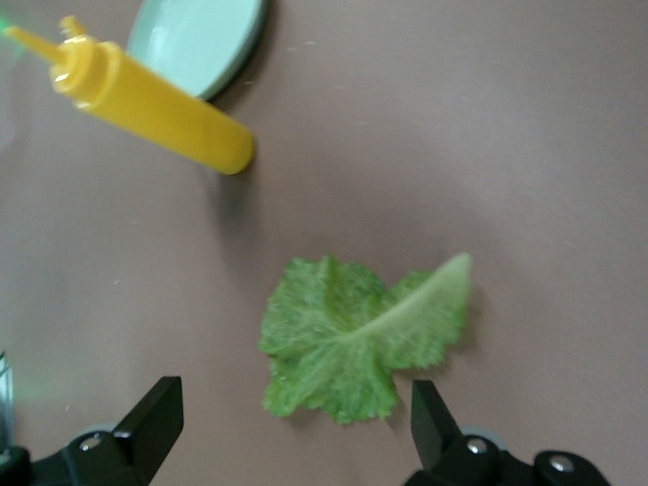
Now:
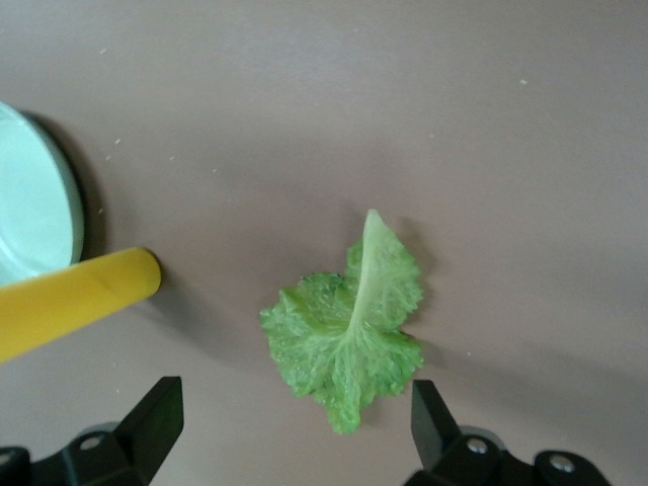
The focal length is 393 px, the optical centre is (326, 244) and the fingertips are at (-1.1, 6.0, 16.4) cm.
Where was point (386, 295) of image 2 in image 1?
[409, 333]
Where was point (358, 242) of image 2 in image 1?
[425, 273]
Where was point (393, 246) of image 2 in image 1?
[456, 299]
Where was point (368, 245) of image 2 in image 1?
[437, 280]
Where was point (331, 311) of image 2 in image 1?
[350, 307]
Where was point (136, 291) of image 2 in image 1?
[219, 159]
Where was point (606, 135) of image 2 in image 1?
out of view
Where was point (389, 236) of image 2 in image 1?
[461, 288]
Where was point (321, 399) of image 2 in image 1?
[274, 369]
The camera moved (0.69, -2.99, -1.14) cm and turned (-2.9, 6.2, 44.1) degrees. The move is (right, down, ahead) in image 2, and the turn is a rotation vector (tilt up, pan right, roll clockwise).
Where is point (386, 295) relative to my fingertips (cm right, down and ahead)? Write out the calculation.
Match in image 1: (409, 333)
Lens distortion: small
Without the rotation = (409, 333) rotated by (2.9, -6.2, -44.1) degrees = (399, 248)
Disparity in y = 248 - 295 = -47 px
Pixels from centre = 248 - 244 = 4 px
Depth = (focal length · move down - pixels from centre · move ahead) / disparity = (393 · (-2.99) - 4 · (-1.14)) / (-47) = (-1175.07 - (-4.56)) / (-47) = -1170.51 / (-47) = 24.9 cm
Right of the camera = (x - centre x) · depth / focal length = (386 - 326) · 24.9 / 393 = 3.8 cm
Down from the camera = (y - centre y) · depth / focal length = (295 - 244) · 24.9 / 393 = 3.2 cm
Offset = (right, down, depth) - fingertips = (3.8, 3.2, 24.9) - (-1.1, 6.0, 16.4) = (4.9, -2.8, 8.5) cm
Would closing now pinch that exact spot? no
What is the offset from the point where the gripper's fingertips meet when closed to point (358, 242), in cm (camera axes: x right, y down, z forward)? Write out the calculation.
Match in image 1: (425, 273)
Lens distortion: small
Without the rotation = (425, 273) rotated by (2.9, -6.2, -44.1) degrees = (370, 194)
Disparity in y = 194 - 242 = -48 px
Pixels from centre = 194 - 244 = -50 px
Depth = (focal length · move down - pixels from centre · move ahead) / disparity = (393 · (-2.99) - (-50) · (-1.14)) / (-48) = (-1175.07 - 57) / (-48) = -1232.07 / (-48) = 25.7 cm
Right of the camera = (x - centre x) · depth / focal length = (358 - 326) · 25.7 / 393 = 2.1 cm
Down from the camera = (y - centre y) · depth / focal length = (242 - 244) · 25.7 / 393 = -0.1 cm
Offset = (right, down, depth) - fingertips = (2.1, -0.1, 25.7) - (-1.1, 6.0, 16.4) = (3.2, -6.1, 9.3) cm
Would closing now pinch that exact spot? no
